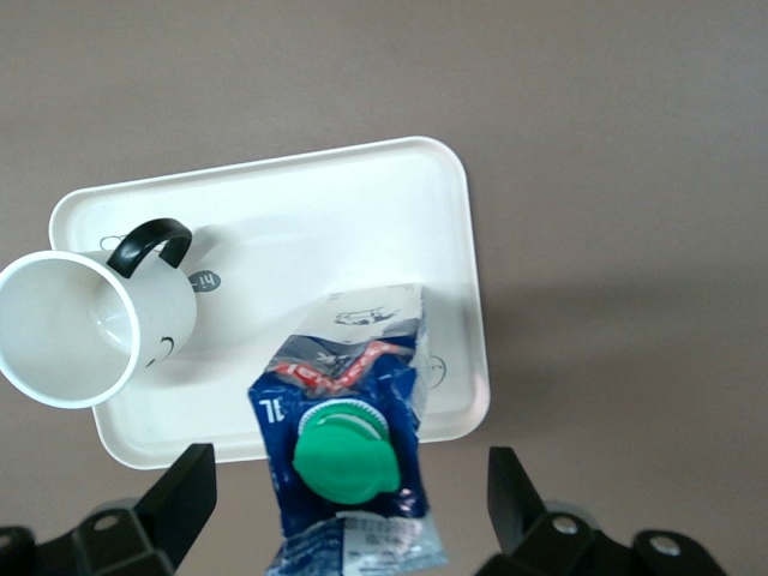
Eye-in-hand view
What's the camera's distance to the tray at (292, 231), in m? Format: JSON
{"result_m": 0.342}

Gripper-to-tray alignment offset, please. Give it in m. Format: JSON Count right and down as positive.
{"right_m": -0.057, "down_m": -0.082}

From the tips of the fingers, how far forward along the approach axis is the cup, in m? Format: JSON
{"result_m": 0.182}

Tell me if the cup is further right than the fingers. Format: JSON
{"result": false}

